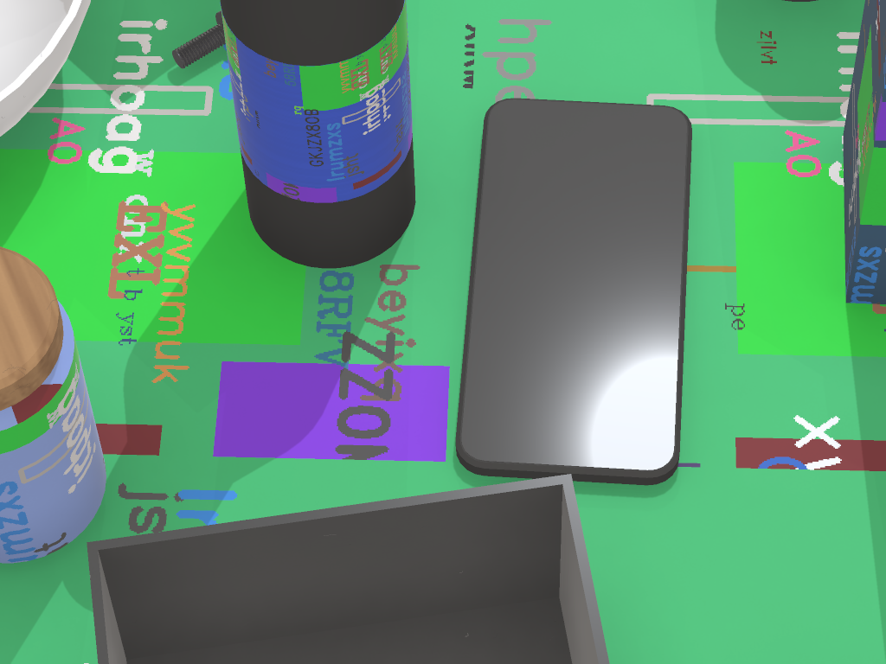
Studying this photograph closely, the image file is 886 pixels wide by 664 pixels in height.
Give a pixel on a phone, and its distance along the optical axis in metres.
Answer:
(577, 293), 0.978 metres

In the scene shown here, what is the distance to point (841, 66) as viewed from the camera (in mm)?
1039

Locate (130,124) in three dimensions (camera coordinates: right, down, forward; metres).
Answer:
(-0.114, -0.076, 1.031)

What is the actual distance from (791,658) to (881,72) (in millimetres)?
190

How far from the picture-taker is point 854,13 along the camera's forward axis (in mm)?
1053

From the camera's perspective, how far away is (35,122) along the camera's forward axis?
1.033m

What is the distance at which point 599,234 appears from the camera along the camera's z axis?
99.1cm

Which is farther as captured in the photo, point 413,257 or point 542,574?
point 413,257

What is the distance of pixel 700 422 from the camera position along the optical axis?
95.8 centimetres

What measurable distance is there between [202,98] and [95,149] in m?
0.044

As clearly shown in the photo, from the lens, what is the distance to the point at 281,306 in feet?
3.239

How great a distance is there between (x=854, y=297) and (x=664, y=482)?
0.323 ft

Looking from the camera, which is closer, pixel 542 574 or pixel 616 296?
pixel 542 574

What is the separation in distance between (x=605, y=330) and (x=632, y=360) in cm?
1.5

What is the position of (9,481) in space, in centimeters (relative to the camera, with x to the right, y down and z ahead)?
(-13.6, 4.7, 88.4)

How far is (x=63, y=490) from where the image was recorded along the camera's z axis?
2.972ft

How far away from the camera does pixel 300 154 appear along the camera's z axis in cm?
93.9

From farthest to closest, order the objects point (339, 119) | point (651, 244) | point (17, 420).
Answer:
point (651, 244)
point (339, 119)
point (17, 420)
